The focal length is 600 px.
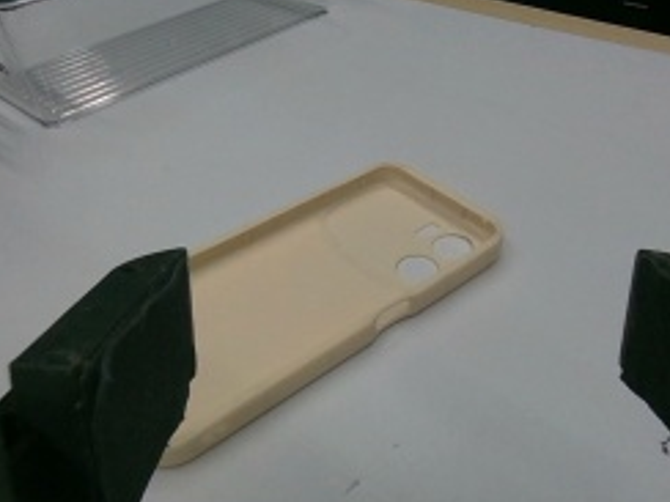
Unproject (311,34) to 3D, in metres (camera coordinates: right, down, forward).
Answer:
(-0.017, -0.166, 0.456)

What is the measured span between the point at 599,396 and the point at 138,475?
0.560 ft

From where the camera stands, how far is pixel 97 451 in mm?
67

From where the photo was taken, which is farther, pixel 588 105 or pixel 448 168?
pixel 588 105

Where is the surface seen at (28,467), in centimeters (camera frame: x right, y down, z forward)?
(-3.3, 2.4, 6.6)

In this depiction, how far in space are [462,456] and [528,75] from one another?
283 millimetres

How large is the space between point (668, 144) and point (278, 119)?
0.721 feet

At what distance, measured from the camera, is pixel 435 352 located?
218mm

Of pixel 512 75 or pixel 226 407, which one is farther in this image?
pixel 512 75

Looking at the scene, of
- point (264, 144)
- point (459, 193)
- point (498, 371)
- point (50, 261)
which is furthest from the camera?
point (264, 144)

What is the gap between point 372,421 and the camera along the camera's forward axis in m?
0.20

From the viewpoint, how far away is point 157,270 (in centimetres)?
8.9

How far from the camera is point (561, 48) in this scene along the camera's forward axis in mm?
420

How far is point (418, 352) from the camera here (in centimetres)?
21.9

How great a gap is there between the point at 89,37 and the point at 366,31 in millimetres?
199

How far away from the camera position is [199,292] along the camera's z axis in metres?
0.25

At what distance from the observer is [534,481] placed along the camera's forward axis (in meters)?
0.18

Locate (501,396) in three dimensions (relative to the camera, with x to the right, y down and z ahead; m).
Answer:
(0.057, 0.050, 0.203)

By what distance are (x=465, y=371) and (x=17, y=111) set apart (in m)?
0.33

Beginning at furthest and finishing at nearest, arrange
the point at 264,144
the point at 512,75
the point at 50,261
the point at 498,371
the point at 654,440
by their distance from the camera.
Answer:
the point at 512,75 > the point at 264,144 > the point at 50,261 > the point at 498,371 > the point at 654,440

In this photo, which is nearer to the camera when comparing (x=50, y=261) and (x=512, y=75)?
(x=50, y=261)

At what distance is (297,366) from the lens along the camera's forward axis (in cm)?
20.7

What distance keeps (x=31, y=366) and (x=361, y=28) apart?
44.2 centimetres
